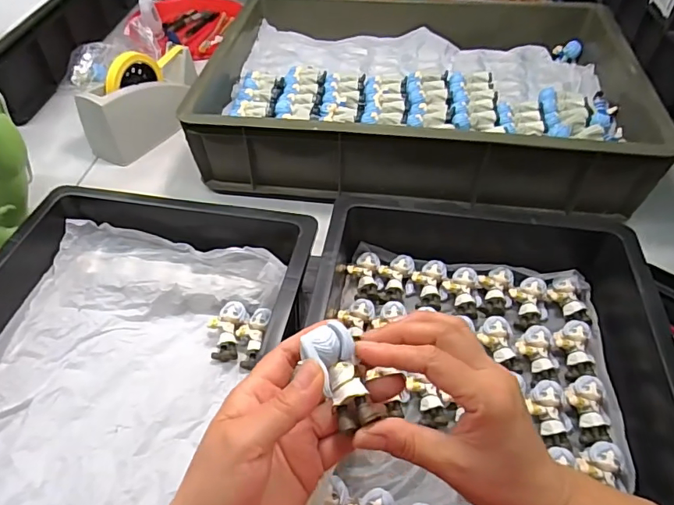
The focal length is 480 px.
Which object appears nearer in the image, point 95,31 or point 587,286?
point 587,286

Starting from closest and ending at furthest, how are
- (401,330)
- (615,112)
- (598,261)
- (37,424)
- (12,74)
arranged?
1. (401,330)
2. (37,424)
3. (598,261)
4. (615,112)
5. (12,74)

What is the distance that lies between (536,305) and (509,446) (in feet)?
0.910

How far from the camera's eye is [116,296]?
1.649 ft

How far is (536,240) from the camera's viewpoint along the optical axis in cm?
53.5

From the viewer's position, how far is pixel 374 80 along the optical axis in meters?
0.706

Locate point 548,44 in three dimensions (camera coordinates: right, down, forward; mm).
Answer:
(337, -332, 791)

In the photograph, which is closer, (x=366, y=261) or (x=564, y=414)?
(x=564, y=414)

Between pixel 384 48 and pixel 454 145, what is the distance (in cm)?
30.4

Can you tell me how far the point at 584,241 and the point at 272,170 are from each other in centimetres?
38.3

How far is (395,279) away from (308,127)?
0.204 m

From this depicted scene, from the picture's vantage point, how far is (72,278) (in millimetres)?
516

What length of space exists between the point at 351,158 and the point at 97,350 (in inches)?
14.23

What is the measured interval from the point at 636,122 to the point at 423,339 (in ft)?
1.704

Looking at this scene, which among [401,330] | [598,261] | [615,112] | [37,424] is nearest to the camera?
[401,330]

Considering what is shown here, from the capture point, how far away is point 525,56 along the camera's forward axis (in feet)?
2.525

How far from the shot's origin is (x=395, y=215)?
0.587 metres

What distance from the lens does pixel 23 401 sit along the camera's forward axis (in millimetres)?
433

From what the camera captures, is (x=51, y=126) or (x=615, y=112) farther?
(x=51, y=126)

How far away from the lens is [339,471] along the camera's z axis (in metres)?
0.405

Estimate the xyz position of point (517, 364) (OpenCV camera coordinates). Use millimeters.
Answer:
(172, 107, 461)

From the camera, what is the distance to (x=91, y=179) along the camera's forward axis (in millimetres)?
663

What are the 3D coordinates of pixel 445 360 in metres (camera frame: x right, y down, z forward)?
(0.059, 0.059, 0.262)
